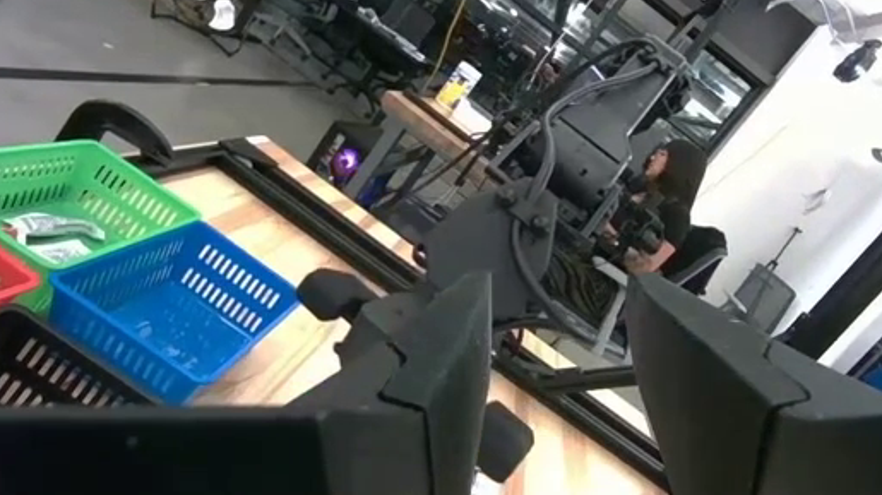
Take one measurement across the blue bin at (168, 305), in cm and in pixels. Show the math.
True span ~ 13.0 cm
Edges: (102, 255), (241, 356)
Span in the image = sqrt((241 - 102)**2 + (356 - 255)**2) = 172 px
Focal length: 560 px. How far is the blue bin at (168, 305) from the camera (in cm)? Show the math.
Distance = focal length * true span / span in the image = 560 * 13.0 / 172 = 42.3 cm
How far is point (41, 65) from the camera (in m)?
2.236
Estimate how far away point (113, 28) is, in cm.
298.6
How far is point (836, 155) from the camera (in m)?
3.644
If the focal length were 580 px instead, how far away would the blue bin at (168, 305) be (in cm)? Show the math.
Distance = focal length * true span / span in the image = 580 * 13.0 / 172 = 43.8 cm
